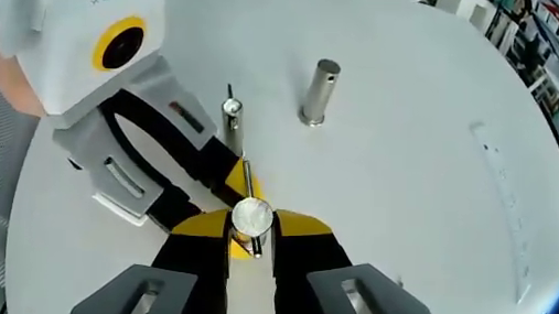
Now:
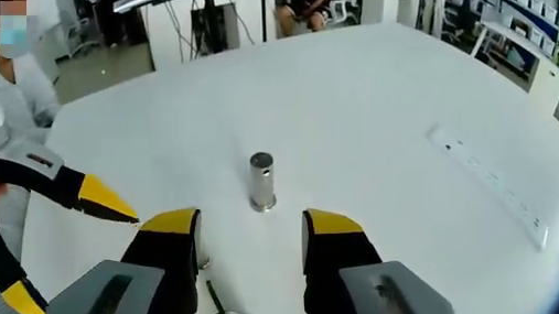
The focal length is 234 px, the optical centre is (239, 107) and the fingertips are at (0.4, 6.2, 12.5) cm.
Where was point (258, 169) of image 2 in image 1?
[324, 73]
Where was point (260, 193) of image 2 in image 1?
[313, 106]
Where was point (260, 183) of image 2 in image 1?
[319, 92]
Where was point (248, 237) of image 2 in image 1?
[289, 145]
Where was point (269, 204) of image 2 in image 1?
[317, 120]
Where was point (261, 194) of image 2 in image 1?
[313, 108]
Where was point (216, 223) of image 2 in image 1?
[263, 120]
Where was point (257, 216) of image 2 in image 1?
[303, 127]
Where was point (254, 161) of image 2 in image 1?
[321, 64]
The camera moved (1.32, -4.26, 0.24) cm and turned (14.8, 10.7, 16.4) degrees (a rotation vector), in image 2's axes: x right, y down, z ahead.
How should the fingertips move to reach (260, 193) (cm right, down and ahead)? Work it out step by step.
Same point in image 1: (313, 106)
Lens distortion: too large to triangulate
Estimated depth ≈ 19.6 cm
Right of the camera ≈ 1.9 cm
Down from the camera ≈ 7.5 cm
From the fingertips = (right, down, depth) - fingertips = (1.9, 7.5, 19.6) - (0.4, 6.2, 12.5) = (1.5, 1.3, 7.1) cm
Would closing now pinch that exact spot? no
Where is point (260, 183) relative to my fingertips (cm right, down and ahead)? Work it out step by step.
Same point in image 1: (319, 92)
Lens distortion: too large to triangulate
Estimated depth ≈ 18.7 cm
Right of the camera ≈ 1.8 cm
Down from the camera ≈ 6.3 cm
From the fingertips = (right, down, depth) - fingertips = (1.8, 6.3, 18.7) - (0.4, 6.2, 12.5) = (1.4, 0.1, 6.2) cm
Would closing now pinch that exact spot? no
